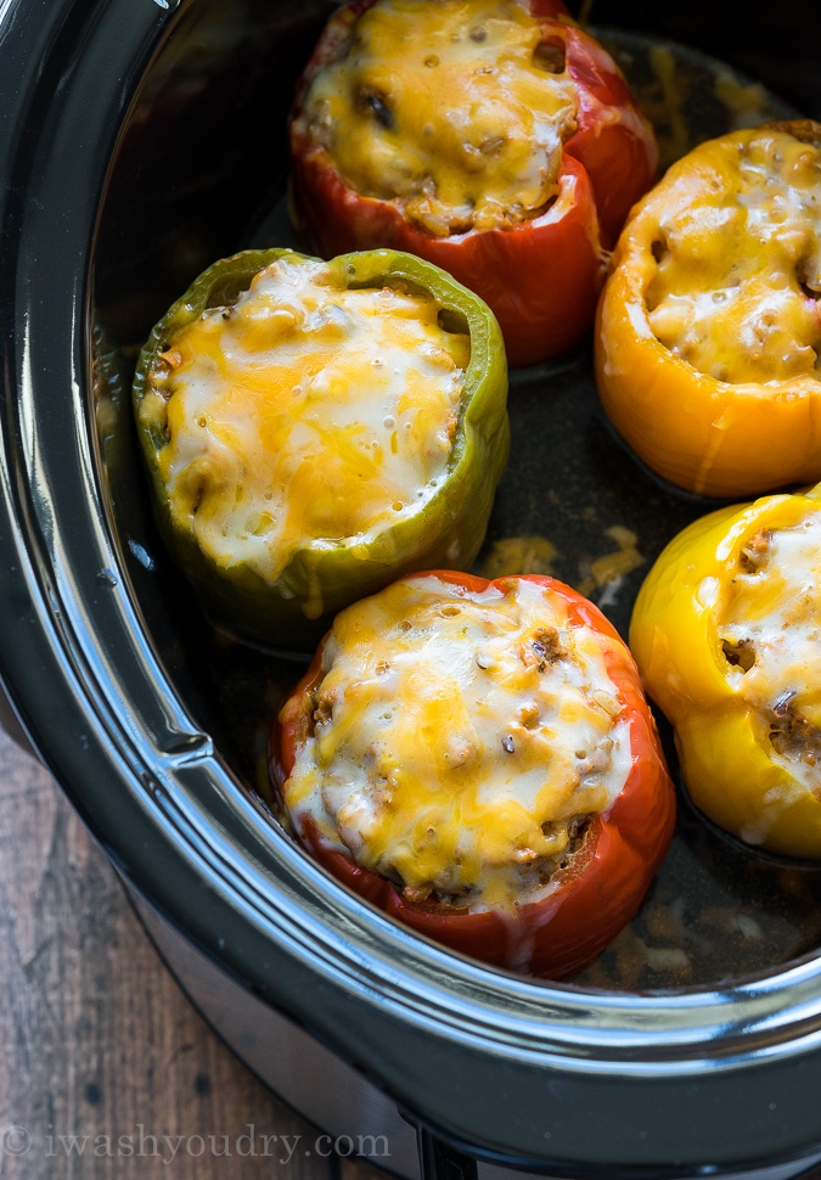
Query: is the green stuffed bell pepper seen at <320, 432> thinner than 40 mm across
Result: Nope.
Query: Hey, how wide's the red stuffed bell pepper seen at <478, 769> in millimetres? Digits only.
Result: 86
